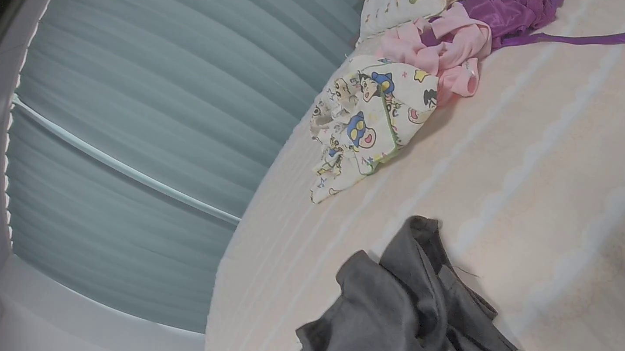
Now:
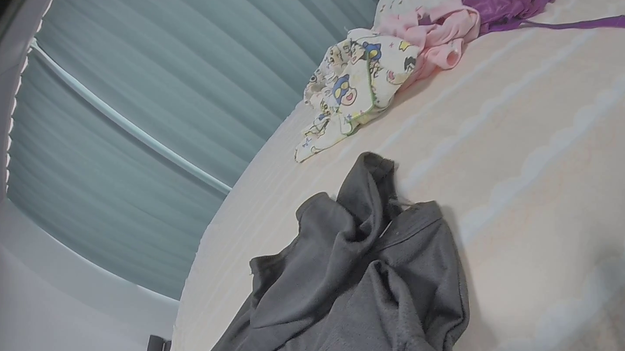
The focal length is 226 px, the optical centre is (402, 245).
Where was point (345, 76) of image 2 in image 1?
[359, 115]
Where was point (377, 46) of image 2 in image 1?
[388, 77]
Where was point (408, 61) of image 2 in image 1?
[429, 94]
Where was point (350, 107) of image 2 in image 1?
[370, 150]
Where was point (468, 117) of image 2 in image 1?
[512, 167]
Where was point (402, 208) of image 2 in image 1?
[459, 276]
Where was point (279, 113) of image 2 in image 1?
[277, 137]
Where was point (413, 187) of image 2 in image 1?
[466, 252]
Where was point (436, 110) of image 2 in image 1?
[470, 154]
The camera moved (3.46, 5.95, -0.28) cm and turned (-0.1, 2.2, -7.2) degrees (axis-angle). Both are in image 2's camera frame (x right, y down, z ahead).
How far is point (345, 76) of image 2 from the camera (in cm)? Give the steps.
Same point in image 1: (359, 115)
Lens distortion: too large to triangulate
Depth by eye ≈ 26.5 cm
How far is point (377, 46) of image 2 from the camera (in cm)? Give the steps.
Same point in image 1: (388, 77)
Lens distortion: too large to triangulate
Depth by eye ≈ 25.3 cm
